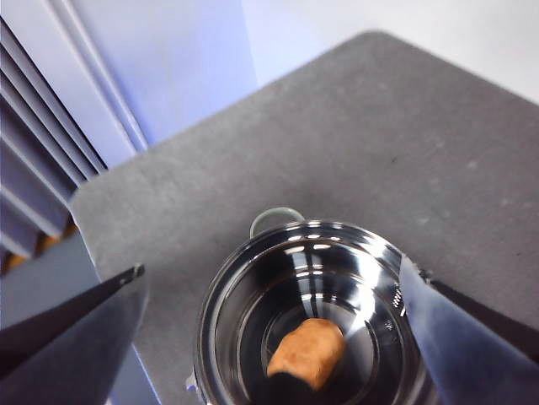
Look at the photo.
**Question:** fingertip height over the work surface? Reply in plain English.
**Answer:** The fingertips are 37.5 centimetres off the work surface.

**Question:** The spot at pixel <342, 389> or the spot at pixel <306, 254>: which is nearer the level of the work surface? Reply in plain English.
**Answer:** Of the spot at pixel <342, 389> and the spot at pixel <306, 254>, the spot at pixel <342, 389> is lower.

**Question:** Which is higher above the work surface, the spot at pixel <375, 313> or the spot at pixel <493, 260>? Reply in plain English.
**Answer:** The one that's higher is the spot at pixel <375, 313>.

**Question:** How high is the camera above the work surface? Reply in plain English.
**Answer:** The camera is 49.7 centimetres above the work surface.

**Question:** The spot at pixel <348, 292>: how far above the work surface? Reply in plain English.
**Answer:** The spot at pixel <348, 292> is 4.5 centimetres above the work surface.

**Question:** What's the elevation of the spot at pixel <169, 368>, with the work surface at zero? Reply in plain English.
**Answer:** Measured up from the work surface, the spot at pixel <169, 368> is at 0.0 centimetres.

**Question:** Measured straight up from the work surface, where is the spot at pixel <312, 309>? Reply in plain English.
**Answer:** Relative to the work surface, the height of the spot at pixel <312, 309> is 1.7 centimetres.

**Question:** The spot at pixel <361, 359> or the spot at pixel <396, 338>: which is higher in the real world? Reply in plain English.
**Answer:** Of the spot at pixel <361, 359> and the spot at pixel <396, 338>, the spot at pixel <396, 338> is higher.

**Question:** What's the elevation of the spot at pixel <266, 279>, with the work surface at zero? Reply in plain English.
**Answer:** The spot at pixel <266, 279> is 7.6 centimetres above the work surface.

